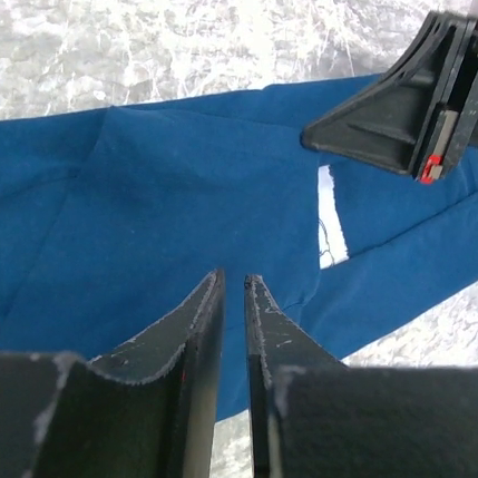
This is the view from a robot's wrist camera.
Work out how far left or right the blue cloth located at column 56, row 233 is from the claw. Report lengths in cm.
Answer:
11.6cm left.
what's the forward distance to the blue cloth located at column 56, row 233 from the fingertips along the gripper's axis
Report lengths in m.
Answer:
0.087m.
